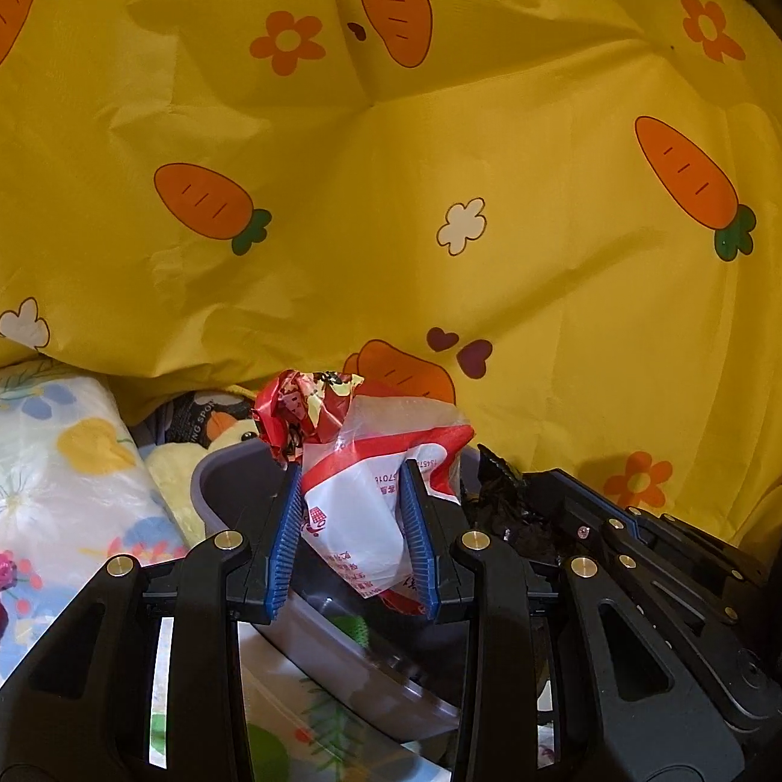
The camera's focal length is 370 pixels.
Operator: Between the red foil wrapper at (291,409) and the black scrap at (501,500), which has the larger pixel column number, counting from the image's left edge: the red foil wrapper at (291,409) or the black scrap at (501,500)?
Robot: the black scrap
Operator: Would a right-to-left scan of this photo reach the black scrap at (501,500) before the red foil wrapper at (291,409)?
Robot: yes
